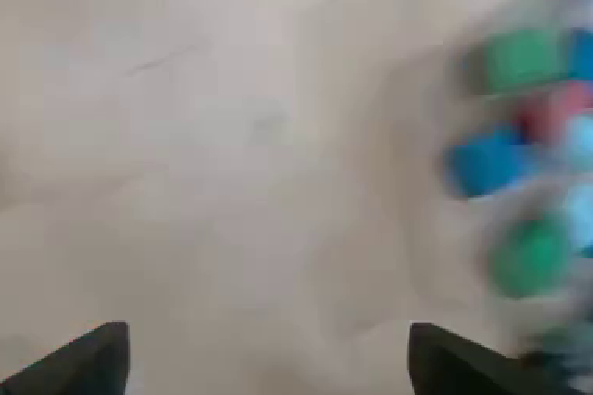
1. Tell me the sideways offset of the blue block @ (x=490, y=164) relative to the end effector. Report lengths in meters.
Right 0.131 meters.
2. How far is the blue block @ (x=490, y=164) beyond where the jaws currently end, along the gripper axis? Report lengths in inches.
~6.8 inches.
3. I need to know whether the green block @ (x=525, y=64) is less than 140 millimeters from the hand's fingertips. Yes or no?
No.
